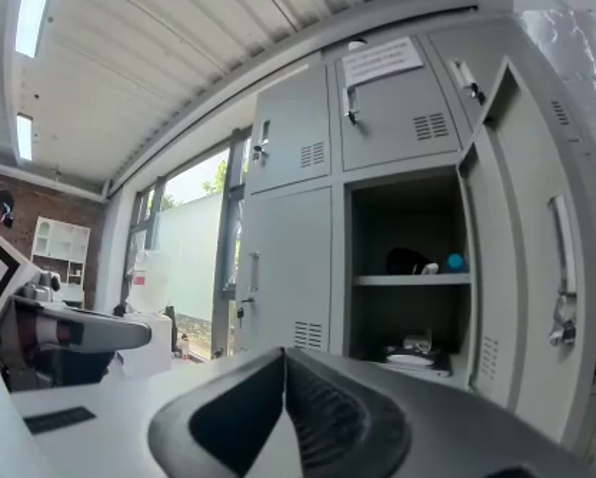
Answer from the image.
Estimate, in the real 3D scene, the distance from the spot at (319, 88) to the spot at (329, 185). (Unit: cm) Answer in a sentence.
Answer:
The spot at (319, 88) and the spot at (329, 185) sit about 35.1 cm from each other.
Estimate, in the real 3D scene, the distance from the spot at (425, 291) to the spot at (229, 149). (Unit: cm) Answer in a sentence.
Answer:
The spot at (425, 291) and the spot at (229, 149) sit about 209.8 cm from each other.
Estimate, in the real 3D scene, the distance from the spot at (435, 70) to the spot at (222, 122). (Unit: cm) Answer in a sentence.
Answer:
The spot at (435, 70) and the spot at (222, 122) sit about 194.7 cm from each other.
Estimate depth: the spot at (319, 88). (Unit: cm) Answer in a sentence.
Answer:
The distance between the camera and the spot at (319, 88) comes out to 59.1 cm.
